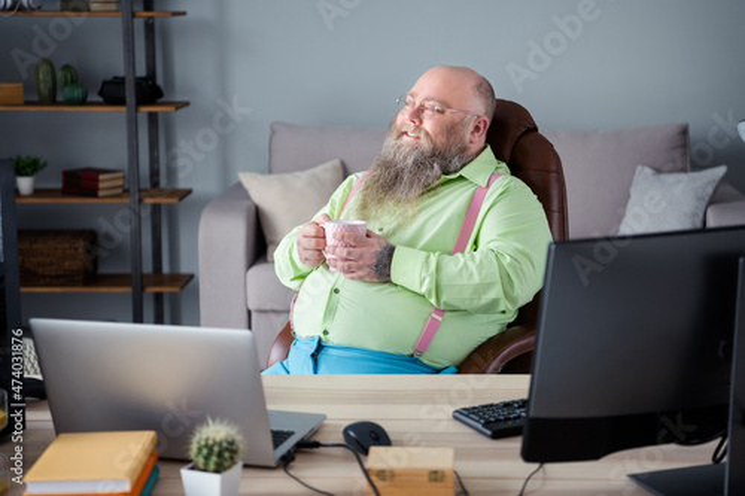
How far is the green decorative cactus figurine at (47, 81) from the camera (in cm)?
391.8
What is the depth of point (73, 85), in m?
3.919
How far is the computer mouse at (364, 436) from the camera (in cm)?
140.7
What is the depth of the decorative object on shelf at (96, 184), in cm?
391.4
